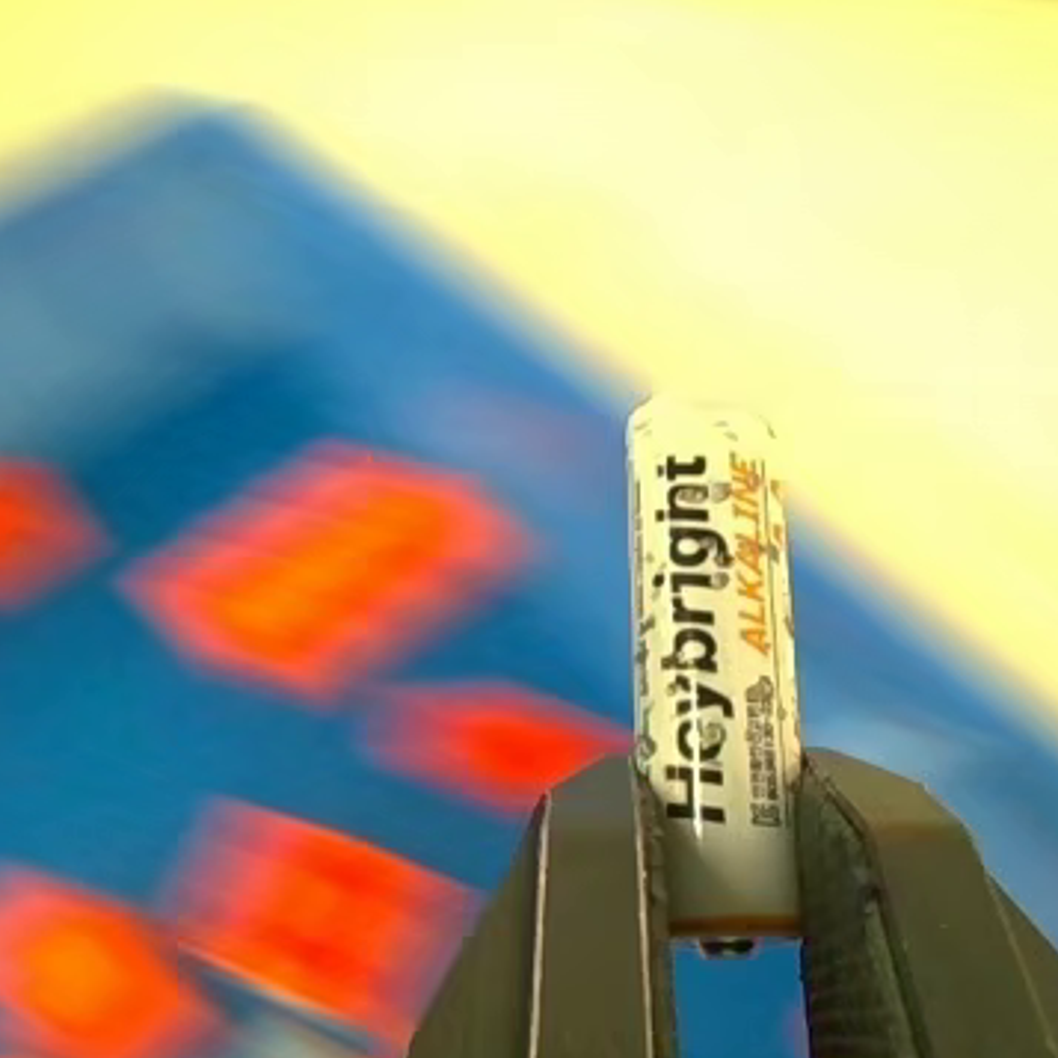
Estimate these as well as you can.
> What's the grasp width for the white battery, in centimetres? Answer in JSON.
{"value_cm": 1.3}
